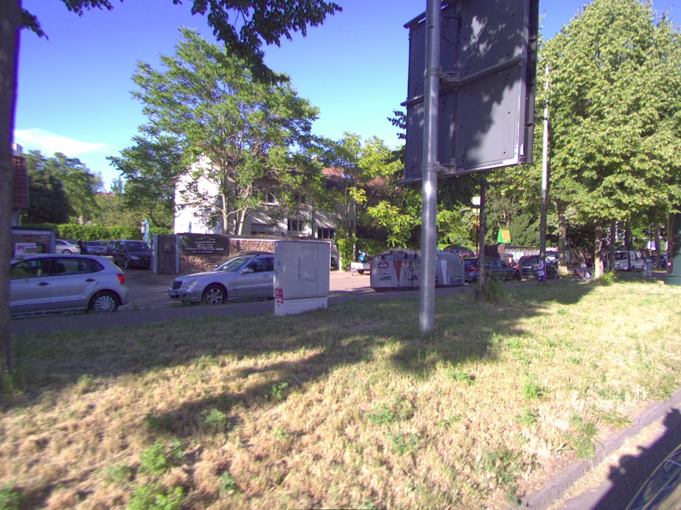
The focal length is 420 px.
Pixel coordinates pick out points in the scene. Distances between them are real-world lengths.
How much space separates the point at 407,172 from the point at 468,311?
122 inches

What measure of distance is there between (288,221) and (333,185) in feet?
16.9

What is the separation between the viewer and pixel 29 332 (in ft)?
21.9

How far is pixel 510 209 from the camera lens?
208 feet

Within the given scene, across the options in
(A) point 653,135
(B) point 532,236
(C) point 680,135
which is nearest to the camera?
(A) point 653,135

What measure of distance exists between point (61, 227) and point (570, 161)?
59635 mm

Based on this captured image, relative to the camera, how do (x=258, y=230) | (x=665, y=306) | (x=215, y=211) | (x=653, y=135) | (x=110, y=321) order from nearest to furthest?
(x=110, y=321) < (x=665, y=306) < (x=653, y=135) < (x=215, y=211) < (x=258, y=230)

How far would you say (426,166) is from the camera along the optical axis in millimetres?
6252

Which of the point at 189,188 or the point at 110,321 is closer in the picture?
the point at 110,321

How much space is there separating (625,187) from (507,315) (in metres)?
11.1

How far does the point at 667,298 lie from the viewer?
11.7m

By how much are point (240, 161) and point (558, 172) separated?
18.7 m

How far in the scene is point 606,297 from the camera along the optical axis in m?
11.9

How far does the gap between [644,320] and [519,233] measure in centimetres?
5344

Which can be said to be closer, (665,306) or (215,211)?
(665,306)

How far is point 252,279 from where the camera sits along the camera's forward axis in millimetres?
12233

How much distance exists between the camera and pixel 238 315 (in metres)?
7.94

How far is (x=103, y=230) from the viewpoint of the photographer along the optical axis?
191ft

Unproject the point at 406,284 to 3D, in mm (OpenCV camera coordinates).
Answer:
(2415, 1062, 15515)

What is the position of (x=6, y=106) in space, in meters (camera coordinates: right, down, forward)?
(-2.98, -1.27, 3.74)

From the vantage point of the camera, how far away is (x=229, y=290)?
11.8m

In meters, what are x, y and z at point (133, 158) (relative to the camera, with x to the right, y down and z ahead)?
(-12.06, -5.42, 24.56)

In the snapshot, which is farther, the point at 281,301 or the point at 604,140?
the point at 604,140
